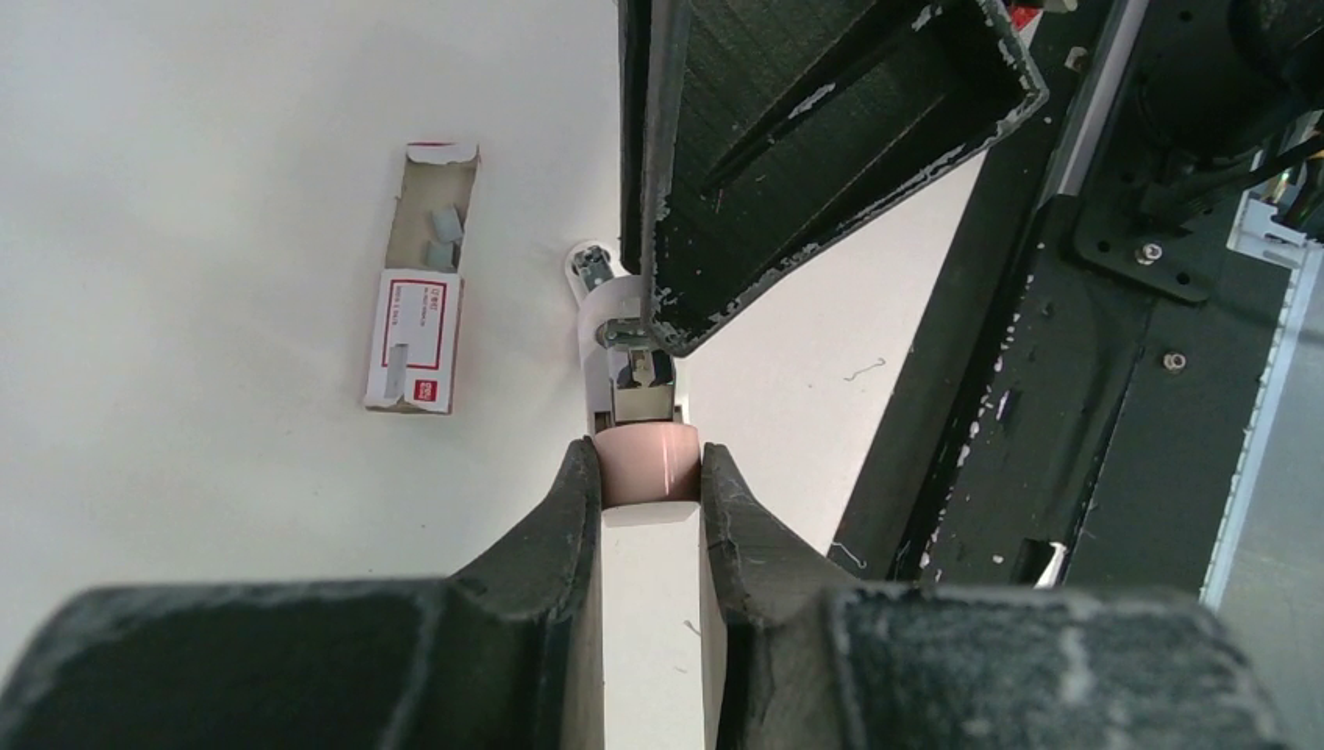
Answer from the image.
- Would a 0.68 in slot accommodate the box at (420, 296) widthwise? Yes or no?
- No.
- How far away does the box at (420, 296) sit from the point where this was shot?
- Roughly 12.5 in.
